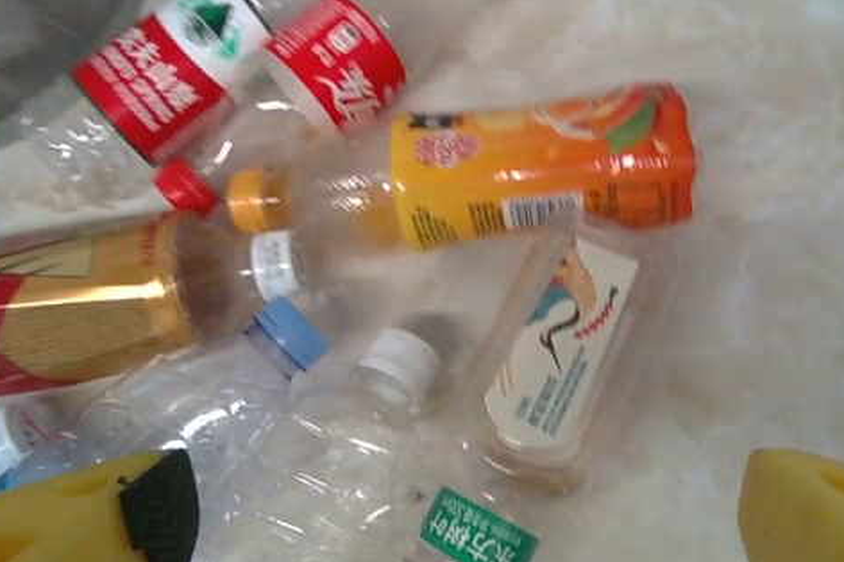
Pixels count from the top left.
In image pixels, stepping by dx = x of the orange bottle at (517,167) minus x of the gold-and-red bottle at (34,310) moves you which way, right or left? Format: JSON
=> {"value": "right"}
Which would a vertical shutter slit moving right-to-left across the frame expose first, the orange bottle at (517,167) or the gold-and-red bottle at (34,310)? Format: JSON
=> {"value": "the orange bottle"}
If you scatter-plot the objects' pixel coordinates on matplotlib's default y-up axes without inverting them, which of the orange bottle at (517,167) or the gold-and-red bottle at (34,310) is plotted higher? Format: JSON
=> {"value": "the gold-and-red bottle"}
